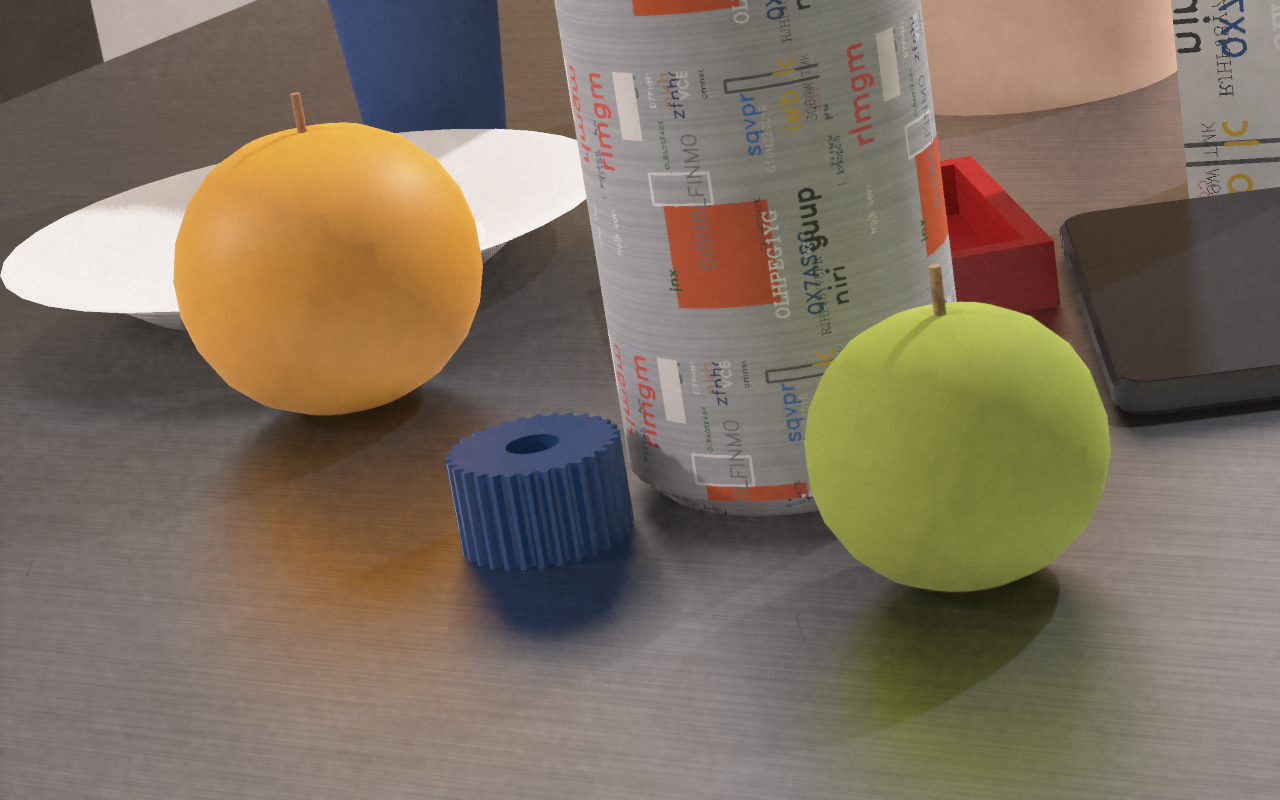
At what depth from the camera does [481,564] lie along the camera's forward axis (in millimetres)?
623

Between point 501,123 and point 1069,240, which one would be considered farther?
point 501,123

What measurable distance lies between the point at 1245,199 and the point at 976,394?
0.258 metres

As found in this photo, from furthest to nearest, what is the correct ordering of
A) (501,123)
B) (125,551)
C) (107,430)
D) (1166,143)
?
1. (501,123)
2. (1166,143)
3. (107,430)
4. (125,551)

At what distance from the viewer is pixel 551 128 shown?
3.329ft

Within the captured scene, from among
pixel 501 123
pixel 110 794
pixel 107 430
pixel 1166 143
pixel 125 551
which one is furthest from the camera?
pixel 501 123

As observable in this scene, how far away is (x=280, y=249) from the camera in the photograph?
0.698 metres

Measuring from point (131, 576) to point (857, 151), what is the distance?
19.6cm

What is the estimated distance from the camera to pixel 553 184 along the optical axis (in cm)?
88.1

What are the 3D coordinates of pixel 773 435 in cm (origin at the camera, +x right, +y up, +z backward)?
(2.9, -0.8, -61.2)

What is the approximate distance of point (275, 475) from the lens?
702 mm

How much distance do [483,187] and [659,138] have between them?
31.9 centimetres

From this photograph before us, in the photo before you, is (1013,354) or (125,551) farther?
(125,551)

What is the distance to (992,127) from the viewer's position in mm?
921

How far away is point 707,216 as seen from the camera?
59.8 centimetres

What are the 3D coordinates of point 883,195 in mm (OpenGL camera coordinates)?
(52, 44, -604)

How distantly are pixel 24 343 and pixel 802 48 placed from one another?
349mm

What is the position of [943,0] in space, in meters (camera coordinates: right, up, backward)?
(0.100, 0.132, -0.930)

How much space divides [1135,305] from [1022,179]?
0.162 m

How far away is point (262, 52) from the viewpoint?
1.237 meters

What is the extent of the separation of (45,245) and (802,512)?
0.355 metres

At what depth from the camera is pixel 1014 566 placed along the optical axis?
552 mm

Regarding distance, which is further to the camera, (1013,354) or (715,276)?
(715,276)
